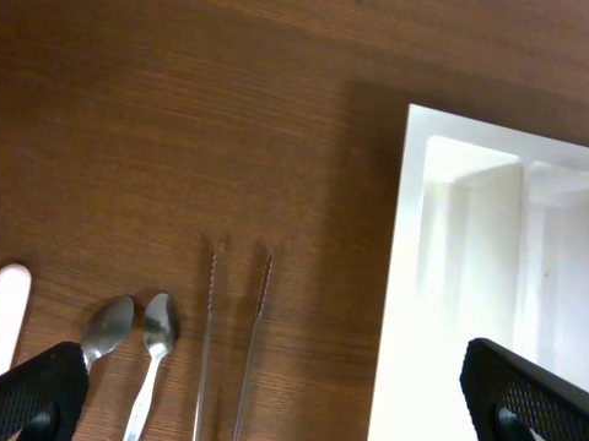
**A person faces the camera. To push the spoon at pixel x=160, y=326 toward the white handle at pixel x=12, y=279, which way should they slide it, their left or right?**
Right

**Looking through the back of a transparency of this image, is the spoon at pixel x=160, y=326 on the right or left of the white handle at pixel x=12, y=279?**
Left

